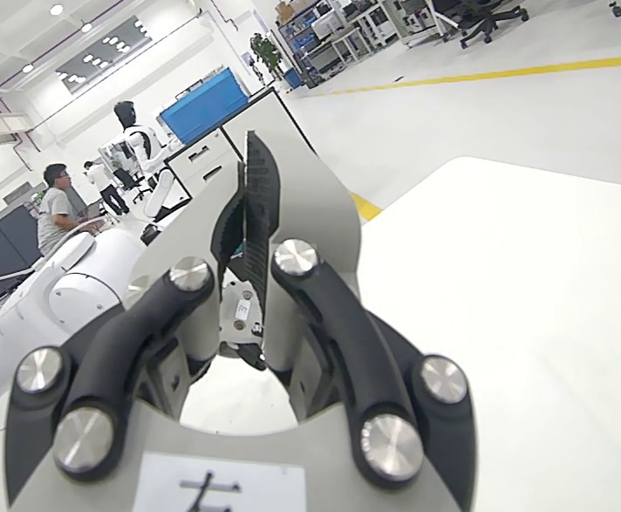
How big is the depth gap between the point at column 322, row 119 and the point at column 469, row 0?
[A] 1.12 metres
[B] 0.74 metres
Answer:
A
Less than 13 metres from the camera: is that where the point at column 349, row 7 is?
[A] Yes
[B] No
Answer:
A
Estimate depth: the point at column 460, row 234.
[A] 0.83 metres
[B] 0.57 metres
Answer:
B
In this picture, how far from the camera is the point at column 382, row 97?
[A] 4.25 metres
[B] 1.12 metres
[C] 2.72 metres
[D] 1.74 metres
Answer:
A
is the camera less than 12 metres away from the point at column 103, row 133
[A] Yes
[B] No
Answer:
A
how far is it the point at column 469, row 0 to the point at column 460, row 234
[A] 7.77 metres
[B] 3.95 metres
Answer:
B
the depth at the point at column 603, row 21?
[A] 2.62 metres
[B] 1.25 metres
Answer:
A
